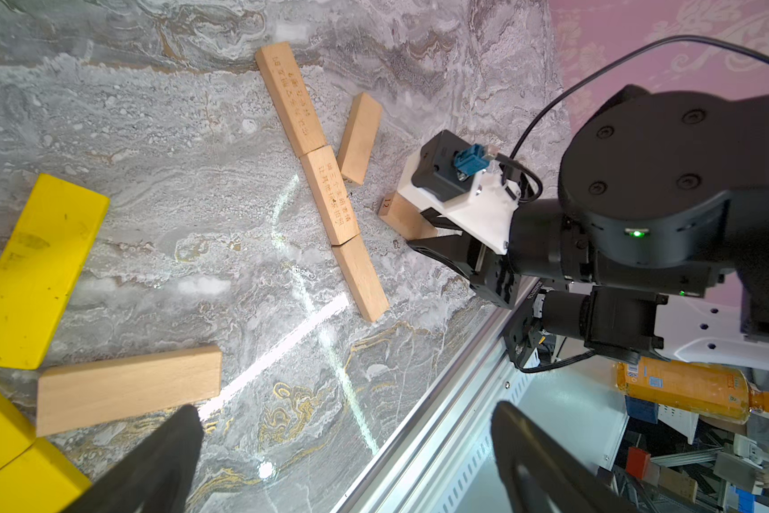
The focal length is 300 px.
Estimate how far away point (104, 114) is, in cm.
17.7
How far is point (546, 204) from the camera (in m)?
0.22
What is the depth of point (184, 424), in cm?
8.6
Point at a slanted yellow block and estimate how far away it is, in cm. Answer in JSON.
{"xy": [32, 270], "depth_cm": 15.1}
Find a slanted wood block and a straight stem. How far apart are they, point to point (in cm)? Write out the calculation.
Slanted wood block: pixel (126, 389), depth ≈ 17.4 cm
Straight stem: pixel (329, 192), depth ≈ 24.8 cm
Offset across the image ≈ 16.4 cm
Depth offset = 24.8 - 17.4 = 7.4 cm
Straight-line distance = √(offset across the image² + depth offset²) = √(16.4² + 7.4²) = 18.0 cm
